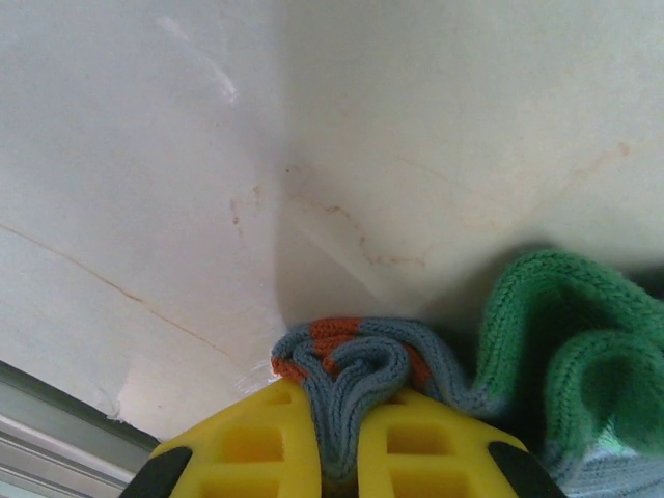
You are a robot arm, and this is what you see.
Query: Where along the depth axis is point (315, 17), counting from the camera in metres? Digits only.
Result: 0.050
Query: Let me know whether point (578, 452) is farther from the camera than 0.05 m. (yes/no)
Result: Yes
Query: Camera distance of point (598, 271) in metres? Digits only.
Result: 0.068
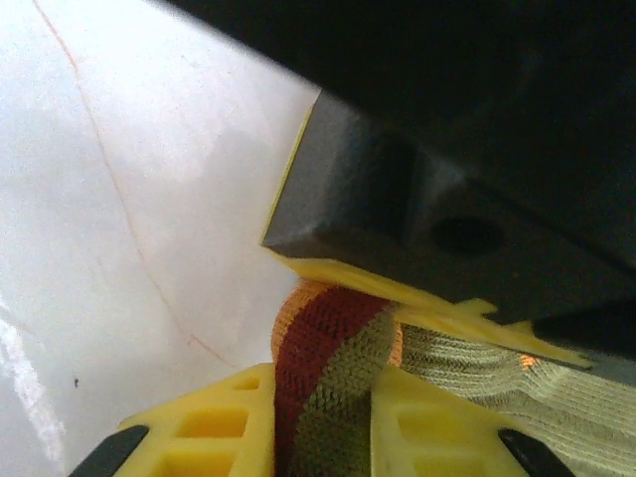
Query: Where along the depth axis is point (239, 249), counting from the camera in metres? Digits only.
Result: 0.107
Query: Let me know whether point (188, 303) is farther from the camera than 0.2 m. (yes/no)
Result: No
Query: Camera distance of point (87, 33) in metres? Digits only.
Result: 0.100
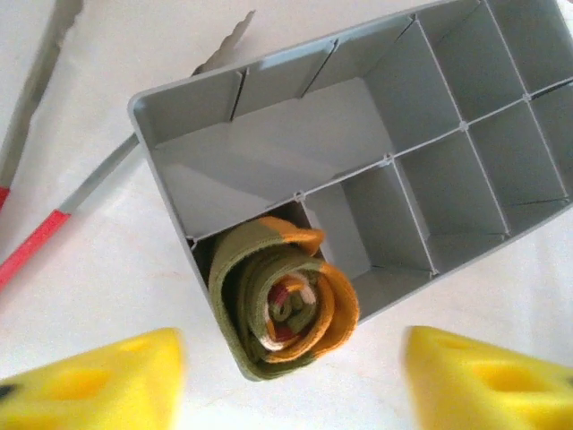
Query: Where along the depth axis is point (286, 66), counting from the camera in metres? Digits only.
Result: 0.210
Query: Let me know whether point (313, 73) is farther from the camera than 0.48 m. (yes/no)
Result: No
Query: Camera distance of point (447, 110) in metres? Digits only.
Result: 0.232
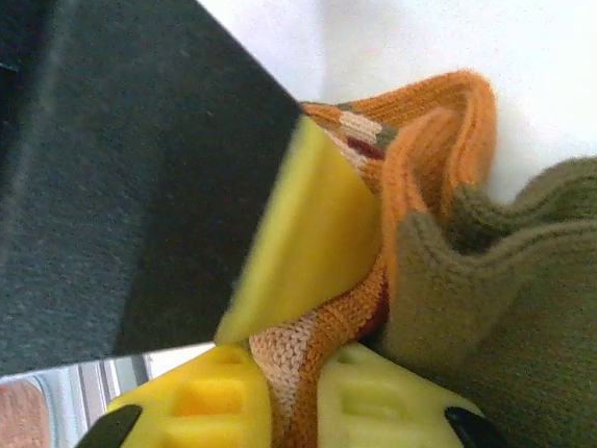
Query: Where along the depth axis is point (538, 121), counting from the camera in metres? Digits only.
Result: 0.081
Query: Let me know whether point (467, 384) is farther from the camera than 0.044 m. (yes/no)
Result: Yes
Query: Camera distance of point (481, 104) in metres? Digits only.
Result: 0.080
